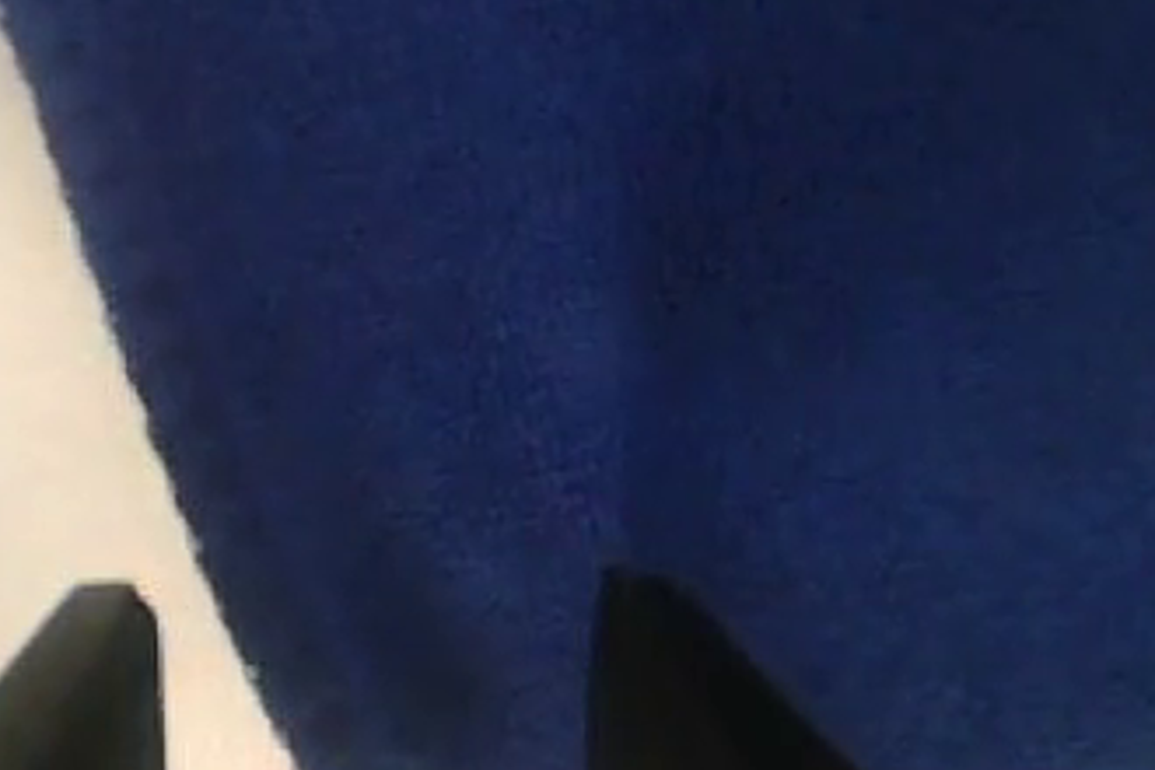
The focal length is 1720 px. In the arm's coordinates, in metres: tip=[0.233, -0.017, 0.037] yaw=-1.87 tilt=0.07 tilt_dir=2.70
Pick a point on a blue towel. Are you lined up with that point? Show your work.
Blue towel: at (743, 29)
Spot straight below the gripper: (374, 547)
Gap right in the picture ≈ 0.026 m
Gap up in the picture ≈ 0.041 m
Picture right, in the arm's axes = (cos(yaw), sin(yaw)) = (cos(-1.87), sin(-1.87)) = (-0.295, -0.956)
Picture up, in the arm's axes = (-sin(yaw), cos(yaw)) = (0.956, -0.295)
Move = gap right × picture right + gap up × picture up = 0.026 × (-0.295, -0.956) + 0.041 × (0.956, -0.295) = (0.032, -0.037) m
Goal = tip + move = (0.233, -0.017) + (0.032, -0.037) = (0.265, -0.054) m
Length of the move = √(0.032² + (-0.037)²) = 0.049 m
Lined up (within 0.02 m)? 0.049 ≥ 0.02, so no
